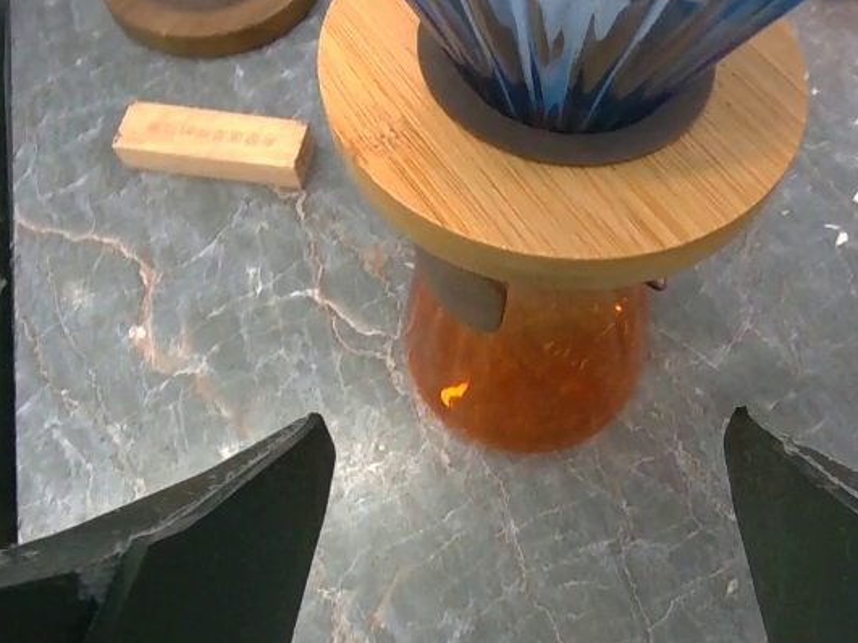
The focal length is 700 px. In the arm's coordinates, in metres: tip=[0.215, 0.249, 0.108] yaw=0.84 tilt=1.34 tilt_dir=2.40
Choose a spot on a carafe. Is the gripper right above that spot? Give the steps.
Carafe: at (532, 367)
Spot straight below the gripper: (505, 529)
Gap right in the image: about 0.005 m
Gap up in the image: about 0.039 m
Image right, in the arm's axes = (cos(yaw), sin(yaw)) = (cos(0.84), sin(0.84)) = (0.667, 0.745)
Image up, in the arm's axes = (-sin(yaw), cos(yaw)) = (-0.745, 0.667)
Move = gap right * image right + gap up * image up = 0.005 * (0.667, 0.745) + 0.039 * (-0.745, 0.667) = (-0.026, 0.030) m
Target = tip + move = (0.215, 0.249) + (-0.026, 0.030) = (0.189, 0.279) m
Length of the move = sqrt((-0.026)^2 + 0.030^2) = 0.040 m
Lined up (within 0.02 m)? 0.040 >= 0.02, so no
